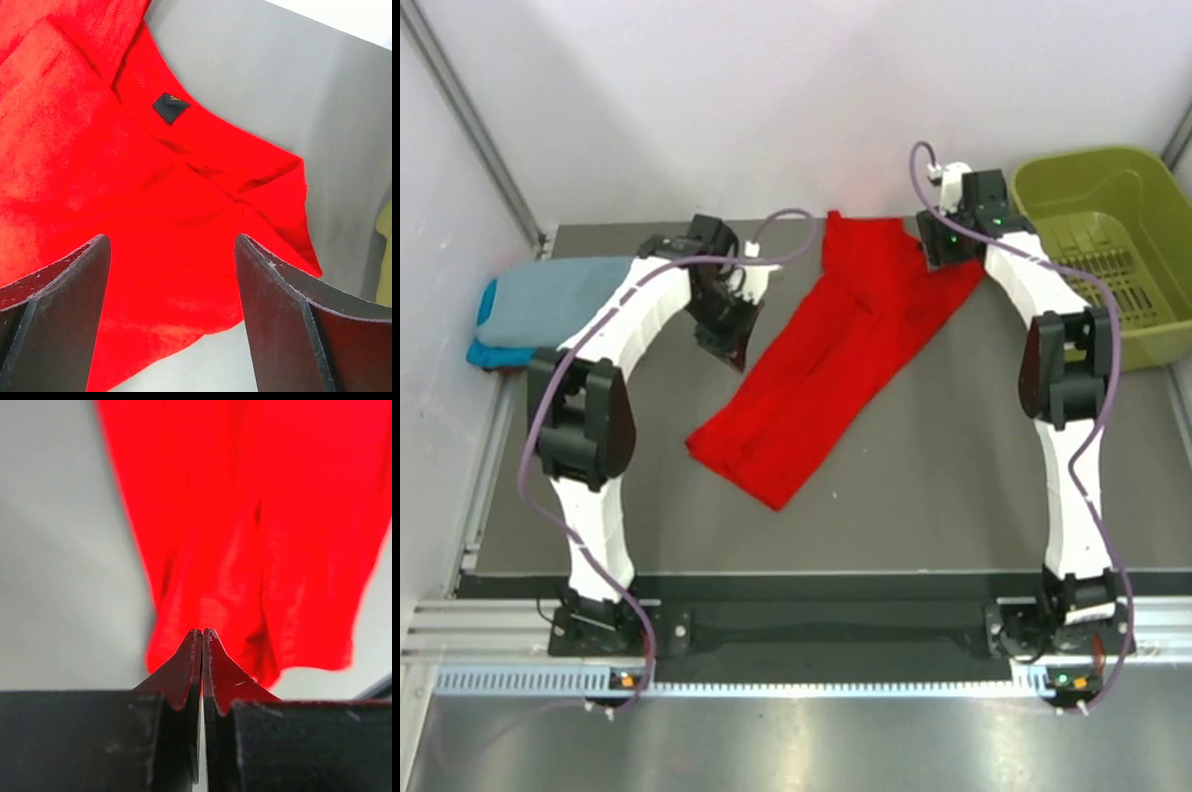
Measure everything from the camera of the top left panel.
What about the black label at (170, 107), within 20 centimeters of the jaw tips?
Answer: Yes.
